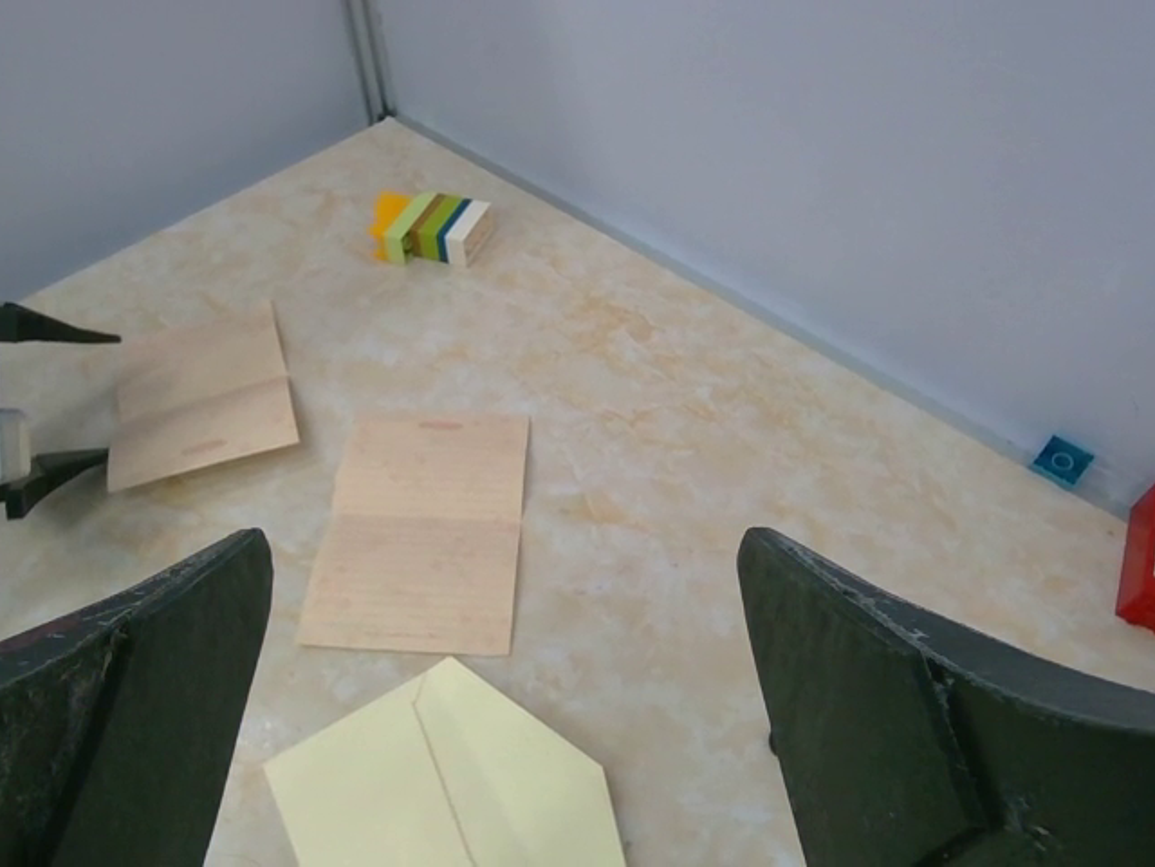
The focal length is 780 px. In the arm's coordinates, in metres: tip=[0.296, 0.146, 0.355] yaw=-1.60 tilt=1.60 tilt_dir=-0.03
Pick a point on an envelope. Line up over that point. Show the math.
Envelope: pixel (437, 781)
Spot straight below the gripper: below the picture
Error right in the picture ≈ -0.051 m
Error up in the picture ≈ 0.070 m
Picture right, in the arm's axes = (cos(yaw), sin(yaw)) = (cos(-1.60), sin(-1.60)) = (-0.029, -1.000)
Picture up, in the arm's axes = (-sin(yaw), cos(yaw)) = (1.000, -0.029)
Move = error right × picture right + error up × picture up = -0.051 × (-0.029, -1.000) + 0.070 × (1.000, -0.029) = (0.071, 0.049) m
New position = tip + move = (0.296, 0.146) + (0.071, 0.049) = (0.367, 0.195) m
Distance to move = √(0.071² + 0.049²) = 0.086 m
Lined up before the move (within 0.02 m)? 0.086 ≥ 0.02, so no
